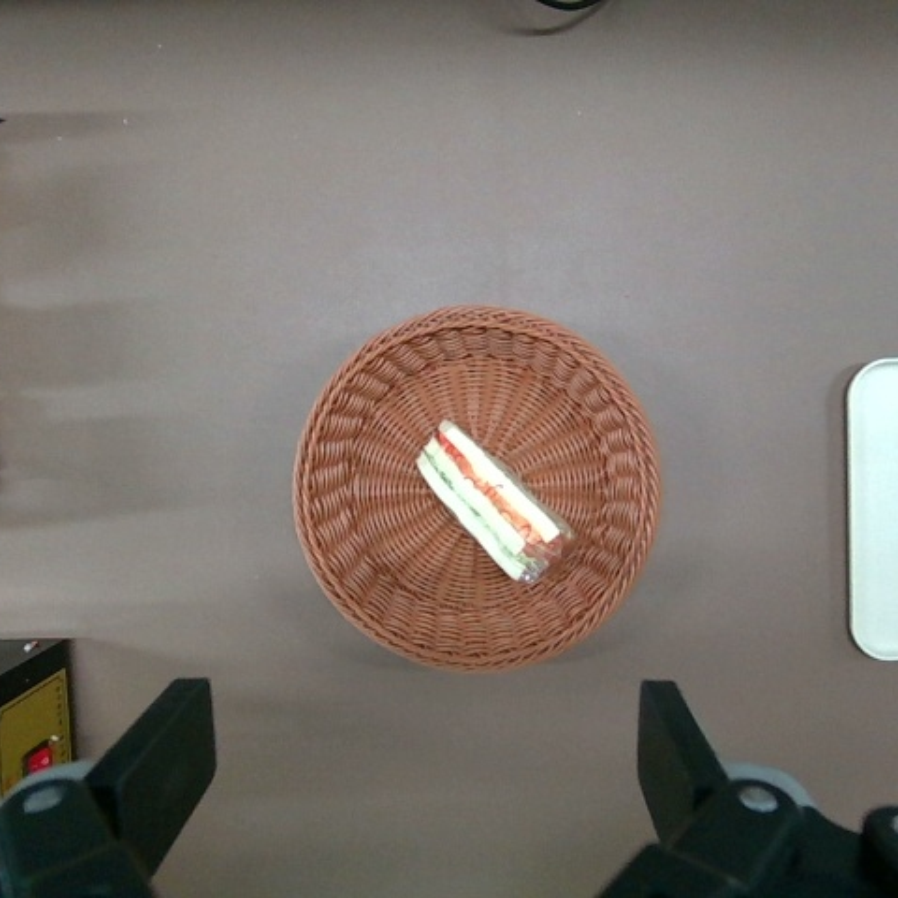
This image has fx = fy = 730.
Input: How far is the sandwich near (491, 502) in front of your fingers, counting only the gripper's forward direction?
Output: 0.377 m forward.
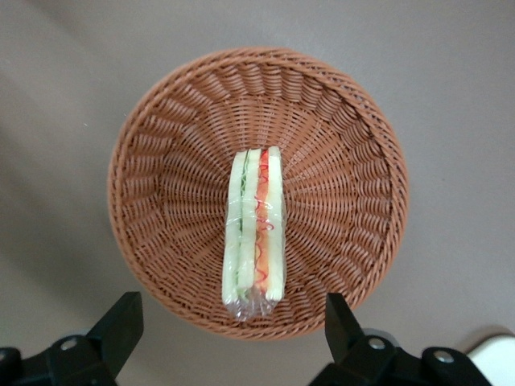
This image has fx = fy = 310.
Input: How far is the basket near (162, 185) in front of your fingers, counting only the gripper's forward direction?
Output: 0.196 m forward.
